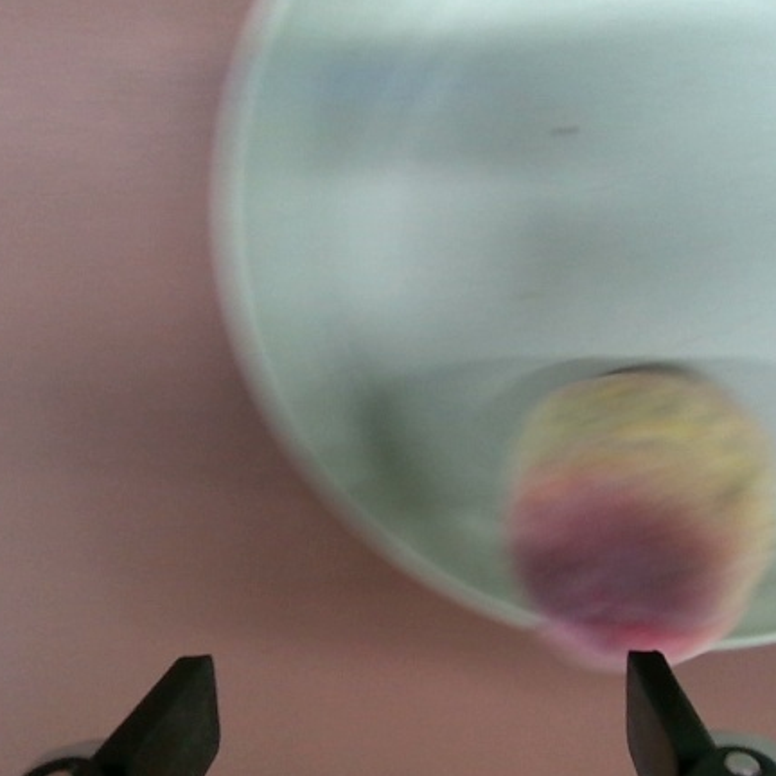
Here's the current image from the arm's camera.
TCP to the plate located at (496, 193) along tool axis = 4 cm.
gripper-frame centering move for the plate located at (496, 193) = Right 2 cm, up 12 cm.
